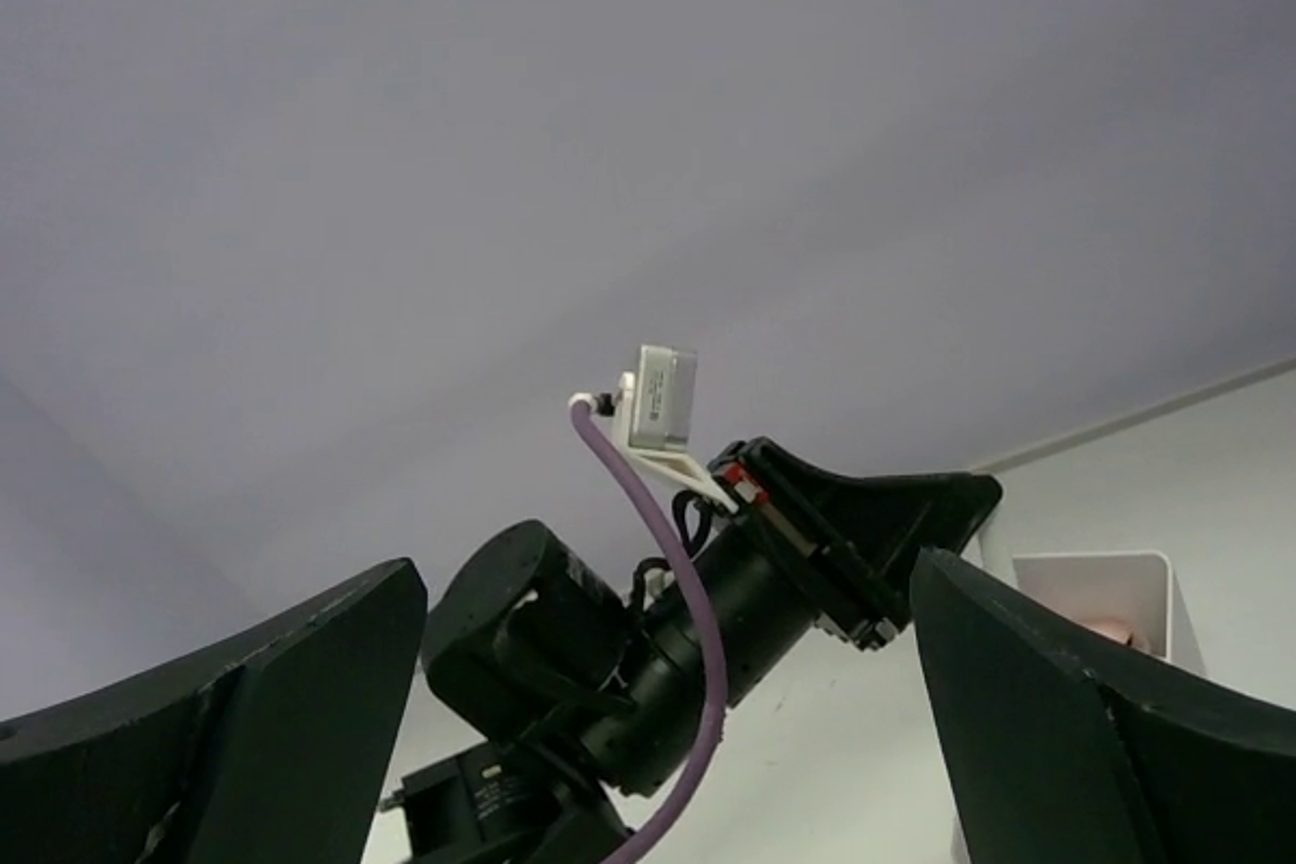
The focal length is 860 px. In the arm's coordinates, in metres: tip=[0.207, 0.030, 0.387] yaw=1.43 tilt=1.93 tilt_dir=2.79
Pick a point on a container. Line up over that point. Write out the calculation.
Container: pixel (1100, 590)
Where the gripper would land: below the picture
Offset right in the picture ~ 0.100 m
Offset up in the picture ~ 0.235 m
Picture right, in the arm's axes = (cos(yaw), sin(yaw)) = (cos(1.43), sin(1.43)) = (0.140, 0.990)
Picture up, in the arm's axes = (-sin(yaw), cos(yaw)) = (-0.990, 0.140)
Move = offset right * picture right + offset up * picture up = 0.100 * (0.140, 0.990) + 0.235 * (-0.990, 0.140) = (-0.219, 0.132) m
Goal = tip + move = (0.207, 0.030) + (-0.219, 0.132) = (-0.012, 0.162) m
Distance to move = sqrt((-0.219)**2 + 0.132**2) = 0.256 m
Already lined up (within 0.02 m)? 0.256 >= 0.02, so no
